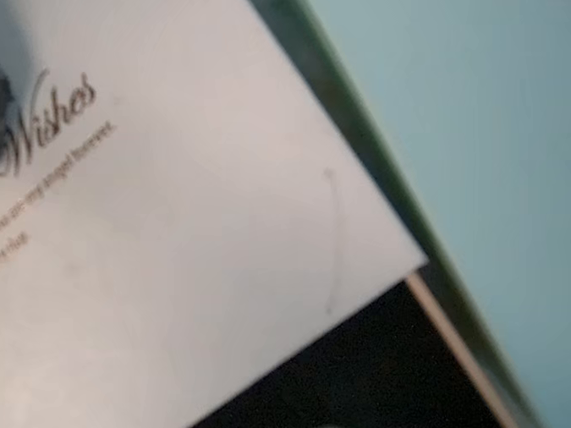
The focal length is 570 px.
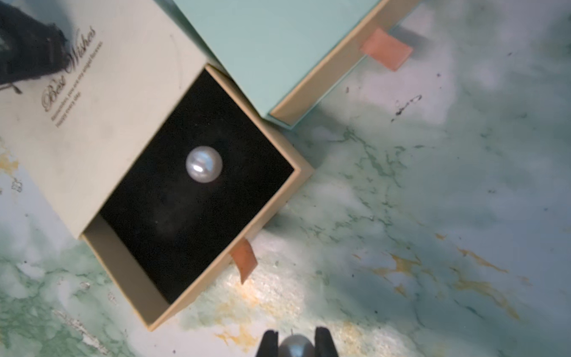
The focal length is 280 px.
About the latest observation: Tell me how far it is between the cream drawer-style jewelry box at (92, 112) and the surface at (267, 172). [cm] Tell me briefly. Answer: That's roughly 7.7cm.
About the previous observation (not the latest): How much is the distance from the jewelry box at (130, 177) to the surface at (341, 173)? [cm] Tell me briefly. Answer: Looks like 3.1cm.
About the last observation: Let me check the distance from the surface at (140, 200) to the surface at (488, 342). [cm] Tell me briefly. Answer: About 15.5cm, straight-line.
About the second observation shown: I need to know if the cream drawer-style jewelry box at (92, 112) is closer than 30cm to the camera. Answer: Yep.
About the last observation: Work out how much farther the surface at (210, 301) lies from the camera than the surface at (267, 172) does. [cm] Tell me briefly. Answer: Depth difference is 3.4cm.
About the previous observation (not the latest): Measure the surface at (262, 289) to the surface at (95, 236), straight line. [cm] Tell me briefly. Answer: Around 2.7cm.
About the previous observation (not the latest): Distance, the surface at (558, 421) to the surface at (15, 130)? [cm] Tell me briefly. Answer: Approximately 8.9cm.
